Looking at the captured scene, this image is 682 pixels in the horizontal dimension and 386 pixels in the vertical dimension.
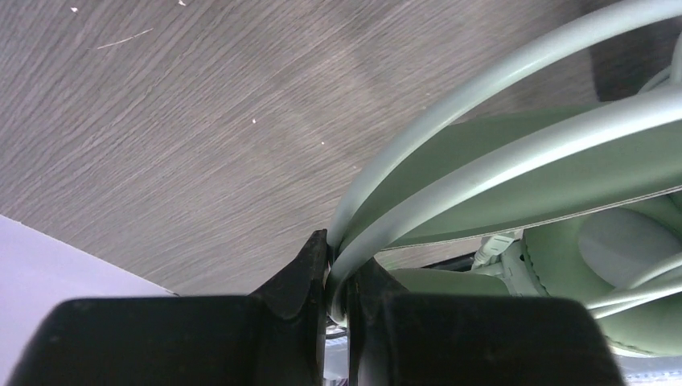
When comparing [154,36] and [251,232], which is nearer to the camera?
[154,36]

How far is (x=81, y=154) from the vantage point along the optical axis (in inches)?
9.74

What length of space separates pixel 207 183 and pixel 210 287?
0.617 ft

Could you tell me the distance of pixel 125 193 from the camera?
10.97 inches

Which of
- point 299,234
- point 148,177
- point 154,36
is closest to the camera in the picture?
point 154,36

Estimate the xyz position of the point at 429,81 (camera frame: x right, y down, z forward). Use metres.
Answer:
(0.049, -0.063, 0.192)

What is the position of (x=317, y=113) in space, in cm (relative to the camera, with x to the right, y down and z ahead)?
(-1.4, -5.0, 21.2)

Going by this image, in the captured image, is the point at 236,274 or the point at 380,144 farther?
the point at 236,274

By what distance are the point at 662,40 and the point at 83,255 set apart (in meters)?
0.50

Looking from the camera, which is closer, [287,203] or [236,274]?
[287,203]

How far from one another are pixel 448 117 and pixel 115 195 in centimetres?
29.1

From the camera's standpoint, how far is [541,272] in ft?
0.59

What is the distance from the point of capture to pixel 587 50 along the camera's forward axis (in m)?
0.17

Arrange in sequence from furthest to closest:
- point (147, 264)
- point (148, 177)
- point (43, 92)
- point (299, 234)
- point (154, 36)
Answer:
point (147, 264)
point (299, 234)
point (148, 177)
point (43, 92)
point (154, 36)

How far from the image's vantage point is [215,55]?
0.19 metres

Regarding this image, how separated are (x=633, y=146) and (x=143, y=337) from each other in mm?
119

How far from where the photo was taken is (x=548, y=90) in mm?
193

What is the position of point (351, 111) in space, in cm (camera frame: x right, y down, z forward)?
(0.7, -5.0, 20.9)

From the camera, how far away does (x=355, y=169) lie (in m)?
0.25

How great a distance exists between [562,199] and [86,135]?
274mm

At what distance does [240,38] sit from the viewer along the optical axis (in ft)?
0.58

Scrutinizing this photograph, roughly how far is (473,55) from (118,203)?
289 mm

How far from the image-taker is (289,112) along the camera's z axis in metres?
0.21
